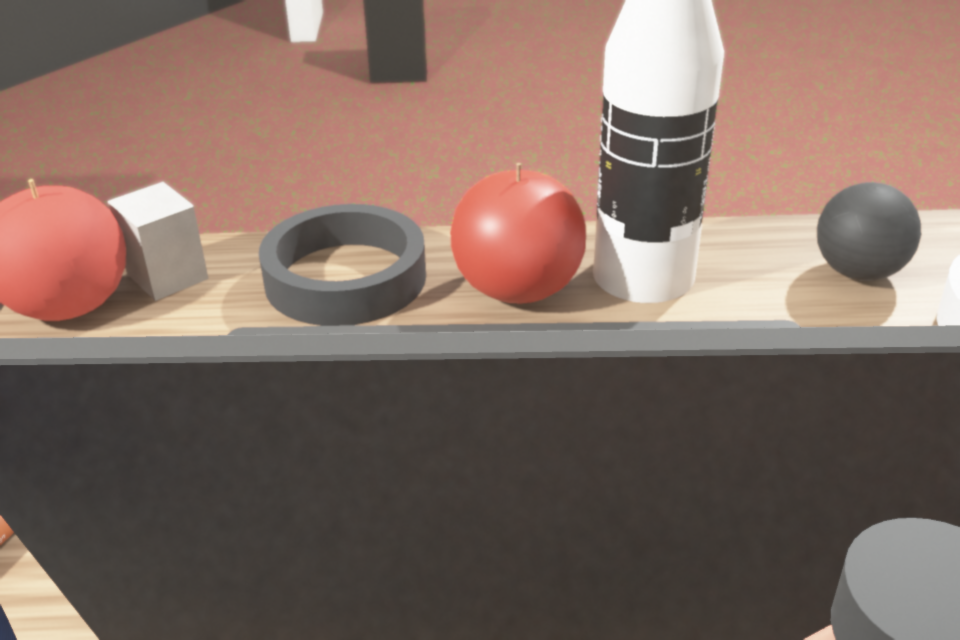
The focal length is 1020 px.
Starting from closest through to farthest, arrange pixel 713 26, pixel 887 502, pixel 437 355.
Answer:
pixel 437 355
pixel 887 502
pixel 713 26

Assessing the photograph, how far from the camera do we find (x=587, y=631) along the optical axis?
1.191 feet

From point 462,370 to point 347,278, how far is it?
379 millimetres

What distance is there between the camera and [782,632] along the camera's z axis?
36.5cm

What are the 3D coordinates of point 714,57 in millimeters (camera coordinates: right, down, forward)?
(117, -131, 511)

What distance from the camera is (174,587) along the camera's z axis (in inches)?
13.10

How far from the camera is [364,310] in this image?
56.8 centimetres

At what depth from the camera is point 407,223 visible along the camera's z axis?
0.61 m

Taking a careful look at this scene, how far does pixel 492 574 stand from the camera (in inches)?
12.85

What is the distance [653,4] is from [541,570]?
29.7 centimetres

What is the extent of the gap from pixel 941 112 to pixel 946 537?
8.391 feet

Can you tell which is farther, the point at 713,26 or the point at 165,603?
the point at 713,26

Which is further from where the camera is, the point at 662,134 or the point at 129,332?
the point at 129,332

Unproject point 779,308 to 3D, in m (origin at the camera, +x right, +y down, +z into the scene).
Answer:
(0.169, -0.006, 0.578)

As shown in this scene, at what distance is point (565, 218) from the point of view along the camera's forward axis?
54.9 cm

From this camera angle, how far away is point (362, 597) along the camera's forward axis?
0.34 metres

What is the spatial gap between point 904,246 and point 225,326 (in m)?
0.38
